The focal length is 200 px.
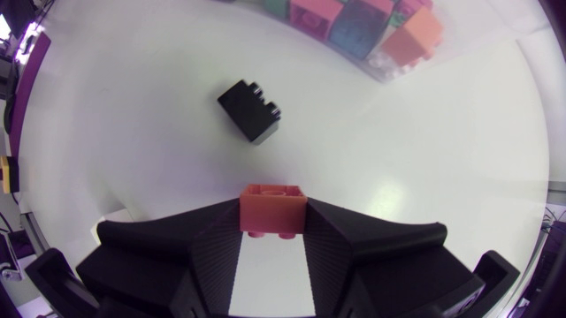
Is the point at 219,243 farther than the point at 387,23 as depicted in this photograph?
No

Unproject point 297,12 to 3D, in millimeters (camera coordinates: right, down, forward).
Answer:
(15, -93, 114)

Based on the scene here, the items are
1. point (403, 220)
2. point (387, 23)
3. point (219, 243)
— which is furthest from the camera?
point (403, 220)

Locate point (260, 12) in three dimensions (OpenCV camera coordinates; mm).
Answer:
(-12, -113, 140)

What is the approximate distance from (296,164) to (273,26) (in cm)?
11.0

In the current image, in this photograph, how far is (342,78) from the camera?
137 millimetres

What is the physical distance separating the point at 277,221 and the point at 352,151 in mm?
75

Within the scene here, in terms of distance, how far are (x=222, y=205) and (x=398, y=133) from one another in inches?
5.23

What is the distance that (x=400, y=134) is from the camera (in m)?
0.133

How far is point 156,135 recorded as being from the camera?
0.138m

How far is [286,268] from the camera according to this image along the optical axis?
130 millimetres

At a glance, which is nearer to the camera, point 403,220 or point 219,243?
point 219,243

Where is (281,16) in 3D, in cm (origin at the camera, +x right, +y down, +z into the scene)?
(0.5, -10.1, 12.9)

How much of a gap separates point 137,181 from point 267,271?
12.6 cm

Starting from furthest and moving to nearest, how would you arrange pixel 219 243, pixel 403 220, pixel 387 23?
pixel 403 220, pixel 387 23, pixel 219 243

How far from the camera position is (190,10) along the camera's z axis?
0.474 feet

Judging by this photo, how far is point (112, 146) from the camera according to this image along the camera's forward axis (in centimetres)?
13.9

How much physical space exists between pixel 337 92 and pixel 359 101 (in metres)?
0.018

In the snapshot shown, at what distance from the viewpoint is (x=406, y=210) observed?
0.426 ft

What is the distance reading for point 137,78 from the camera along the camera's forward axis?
142mm

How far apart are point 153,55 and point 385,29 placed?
7.24 inches

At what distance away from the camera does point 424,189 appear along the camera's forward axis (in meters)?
0.130
